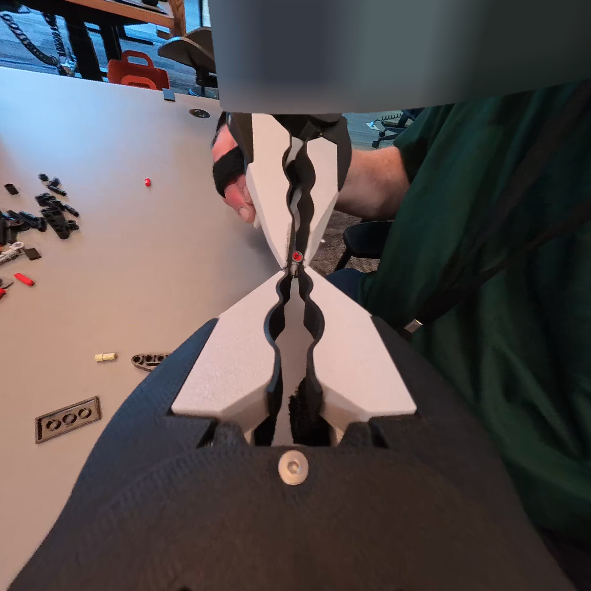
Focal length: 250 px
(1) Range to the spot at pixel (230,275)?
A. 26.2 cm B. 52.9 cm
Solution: A. 26.2 cm
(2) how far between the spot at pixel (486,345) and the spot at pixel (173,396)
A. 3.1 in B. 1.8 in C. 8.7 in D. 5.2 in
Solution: C. 8.7 in
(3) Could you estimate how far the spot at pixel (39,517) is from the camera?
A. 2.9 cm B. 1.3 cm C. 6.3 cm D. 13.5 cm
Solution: D. 13.5 cm
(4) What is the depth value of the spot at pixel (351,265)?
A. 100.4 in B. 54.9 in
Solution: B. 54.9 in
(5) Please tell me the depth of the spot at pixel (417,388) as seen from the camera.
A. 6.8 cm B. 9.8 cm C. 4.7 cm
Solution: A. 6.8 cm
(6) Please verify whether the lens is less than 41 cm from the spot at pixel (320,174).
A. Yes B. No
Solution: A. Yes
